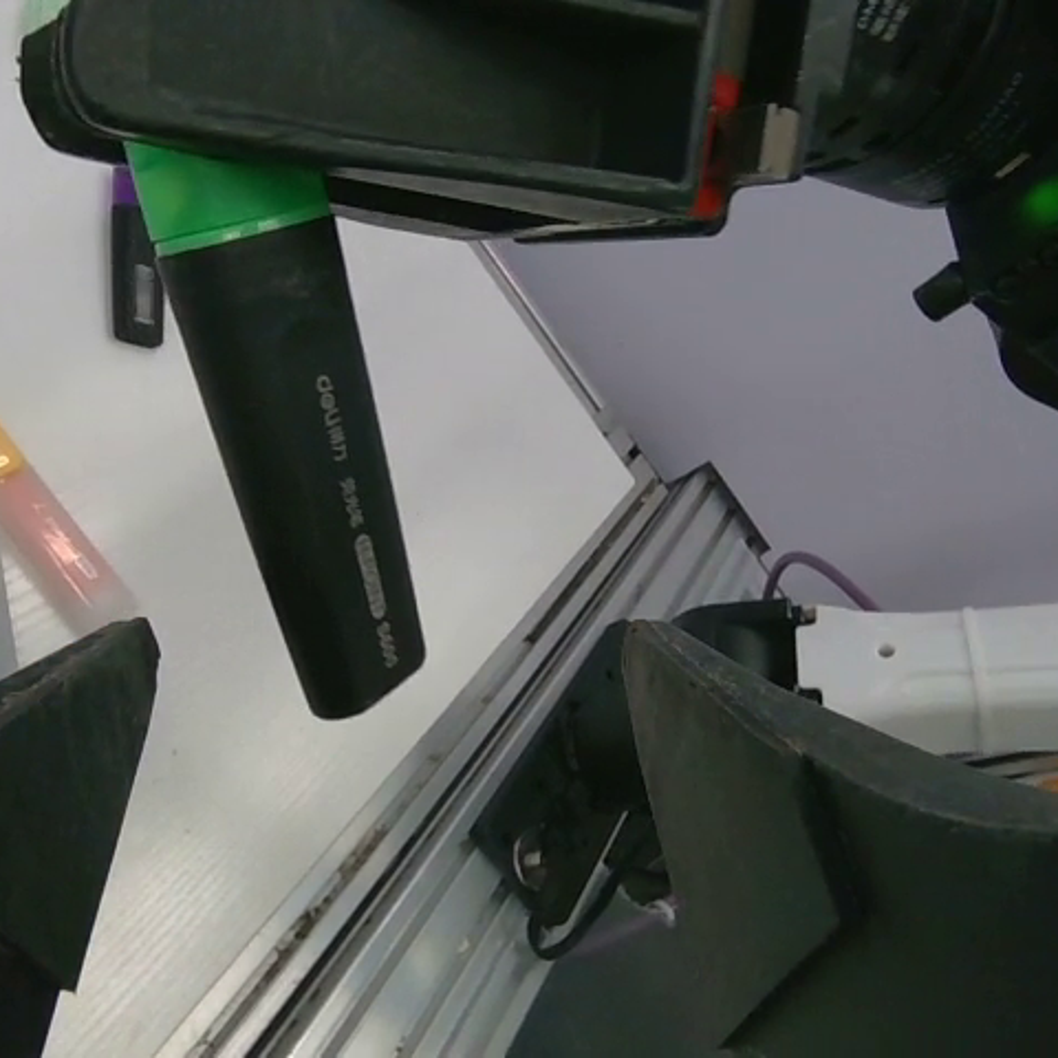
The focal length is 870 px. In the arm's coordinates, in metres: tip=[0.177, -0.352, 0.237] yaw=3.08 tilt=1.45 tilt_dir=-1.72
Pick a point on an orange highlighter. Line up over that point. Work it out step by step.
Orange highlighter: pixel (76, 578)
Where the gripper would land: (23, 846)
Error right in the image ~ -0.006 m (measured in the arm's xy plane; from this camera angle, the point appears right of the landing spot)
Error up in the image ~ 0.100 m
Image right, in the arm's axes = (cos(yaw), sin(yaw)) = (cos(3.08), sin(3.08)) = (-0.998, 0.062)
Image up, in the arm's axes = (-sin(yaw), cos(yaw)) = (-0.062, -0.998)
Move = error right * image right + error up * image up = -0.006 * (-0.998, 0.062) + 0.100 * (-0.062, -0.998) = (0.000, -0.100) m
Goal = tip + move = (0.177, -0.352) + (0.000, -0.100) = (0.177, -0.452) m
Distance to move = sqrt(0.000**2 + (-0.100)**2) = 0.100 m
Already lined up (within 0.02 m)? 0.100 >= 0.02, so no
